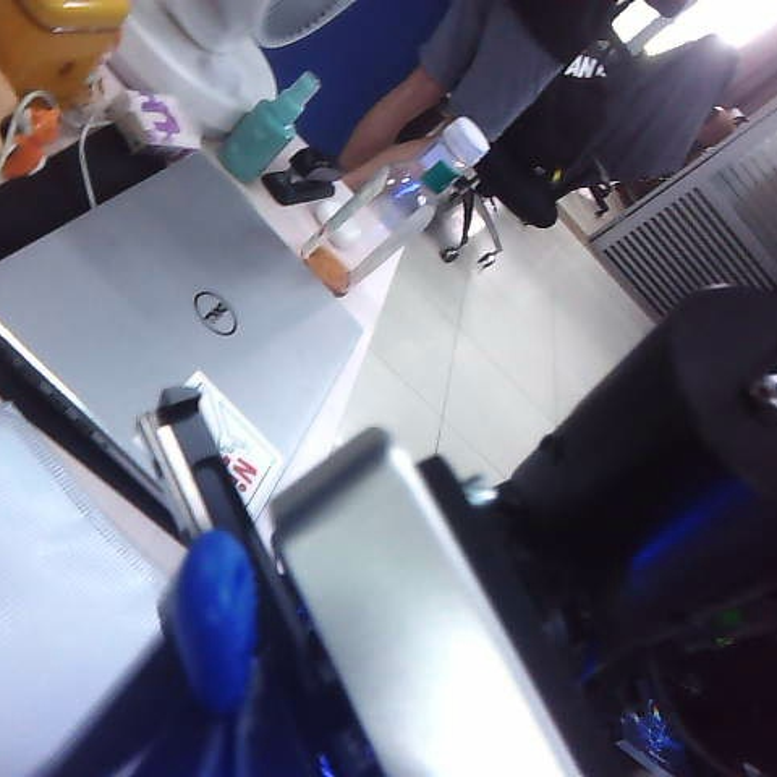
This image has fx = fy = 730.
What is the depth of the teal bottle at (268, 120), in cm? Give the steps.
Real size ≈ 4.3 cm
Endpoints: (254, 108), (290, 139)
Size in the image = √((290 − 254)² + (139 − 108)²) = 48 px
Depth = focal length × real size / size in the image = 730 × 4.3 / 48 = 65.4 cm
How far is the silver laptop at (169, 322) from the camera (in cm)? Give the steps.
Real size ≈ 22.3 cm
Endpoints: (75, 220), (291, 454)
Size in the image = √((291 − 75)² + (454 − 220)²) = 318 px
Depth = focal length × real size / size in the image = 730 × 22.3 / 318 = 51.2 cm
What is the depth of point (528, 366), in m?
3.093
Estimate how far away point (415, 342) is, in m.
2.497
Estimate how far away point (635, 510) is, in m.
0.169
